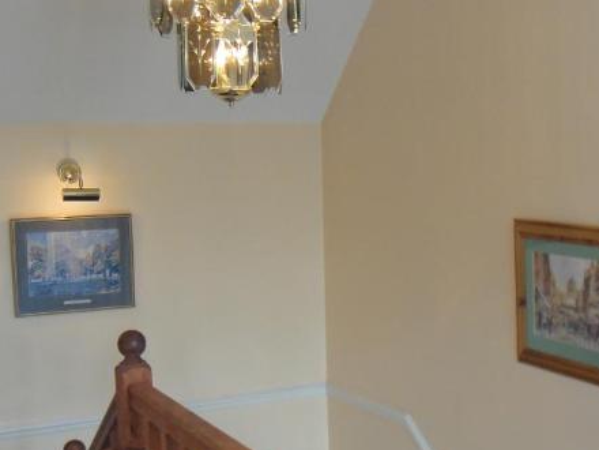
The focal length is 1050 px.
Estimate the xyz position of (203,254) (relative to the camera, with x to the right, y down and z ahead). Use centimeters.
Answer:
(-46, 14, 501)

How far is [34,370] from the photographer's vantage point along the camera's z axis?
15.4 ft

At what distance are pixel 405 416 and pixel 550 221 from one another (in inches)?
54.7

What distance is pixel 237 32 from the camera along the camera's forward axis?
2509 mm

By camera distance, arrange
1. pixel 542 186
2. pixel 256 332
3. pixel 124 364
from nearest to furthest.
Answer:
pixel 124 364, pixel 542 186, pixel 256 332

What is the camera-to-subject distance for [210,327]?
5.06 metres

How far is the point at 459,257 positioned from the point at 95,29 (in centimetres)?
171

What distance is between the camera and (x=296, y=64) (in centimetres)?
475

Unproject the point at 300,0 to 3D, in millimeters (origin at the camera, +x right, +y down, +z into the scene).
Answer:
(3, -538, 2577)

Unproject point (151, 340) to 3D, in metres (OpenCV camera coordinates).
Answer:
(-0.69, 0.54, 4.91)

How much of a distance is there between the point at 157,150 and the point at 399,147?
1.14m

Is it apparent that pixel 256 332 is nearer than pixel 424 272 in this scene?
No

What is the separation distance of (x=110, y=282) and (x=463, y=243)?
167 centimetres

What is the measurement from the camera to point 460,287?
4107 millimetres

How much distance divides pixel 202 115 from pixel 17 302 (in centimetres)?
119

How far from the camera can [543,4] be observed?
3535mm

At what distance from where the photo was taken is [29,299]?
4.64 m

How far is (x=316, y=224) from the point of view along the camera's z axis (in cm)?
525

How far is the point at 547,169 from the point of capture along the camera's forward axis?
3.56 m

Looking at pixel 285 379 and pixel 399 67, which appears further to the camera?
pixel 285 379

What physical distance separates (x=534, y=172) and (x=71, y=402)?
240 centimetres

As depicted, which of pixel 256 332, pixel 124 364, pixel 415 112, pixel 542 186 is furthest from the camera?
pixel 256 332

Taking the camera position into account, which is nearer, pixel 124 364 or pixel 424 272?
pixel 124 364
